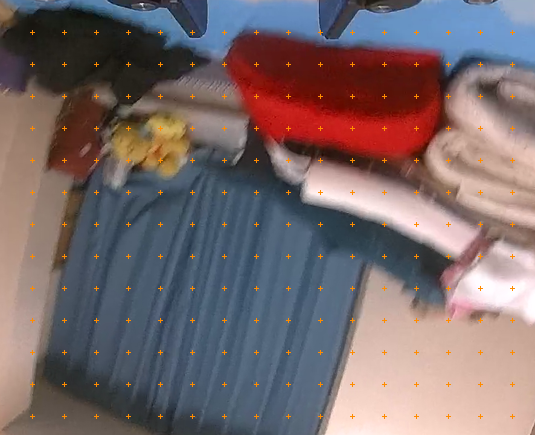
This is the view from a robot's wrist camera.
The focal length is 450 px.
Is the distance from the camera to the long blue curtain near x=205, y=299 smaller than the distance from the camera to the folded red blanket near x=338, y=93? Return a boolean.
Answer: false
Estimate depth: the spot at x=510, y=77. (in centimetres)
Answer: 95.4
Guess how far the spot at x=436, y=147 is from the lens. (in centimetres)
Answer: 108.6
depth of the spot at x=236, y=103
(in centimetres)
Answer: 169.9
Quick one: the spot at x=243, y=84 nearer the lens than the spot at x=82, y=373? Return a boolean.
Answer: true
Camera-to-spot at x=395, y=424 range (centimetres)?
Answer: 153.9
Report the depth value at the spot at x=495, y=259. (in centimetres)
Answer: 107.3
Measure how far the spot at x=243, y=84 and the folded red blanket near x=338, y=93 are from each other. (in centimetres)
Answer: 25.4
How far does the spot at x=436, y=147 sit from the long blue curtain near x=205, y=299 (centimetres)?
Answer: 163.0
